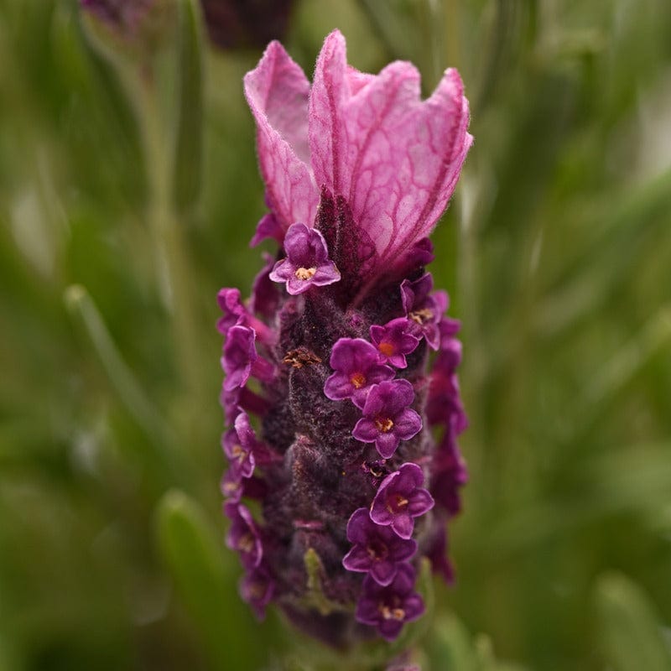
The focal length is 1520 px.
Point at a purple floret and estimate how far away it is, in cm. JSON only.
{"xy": [390, 603], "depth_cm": 10.7}
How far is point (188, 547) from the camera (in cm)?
13.1
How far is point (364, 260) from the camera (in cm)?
10.2
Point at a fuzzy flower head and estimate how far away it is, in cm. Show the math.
Location: (343, 350)
Edges: (335, 643), (343, 39)
Size in pixels = sqrt((343 - 335)^2 + (643 - 39)^2) = 604 px
Actual size: about 4.1 cm
Depth = focal length * actual size / size in pixels = 1520 * 4.1 / 604 = 10.3 cm
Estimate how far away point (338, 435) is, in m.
0.102
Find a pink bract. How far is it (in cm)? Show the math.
Location: (358, 146)
Edges: (245, 83), (451, 194)
Size in pixels = sqrt((451 - 245)^2 + (194 - 83)^2) = 234 px
Actual size: about 1.5 cm
Depth = focal length * actual size / size in pixels = 1520 * 1.5 / 234 = 9.7 cm
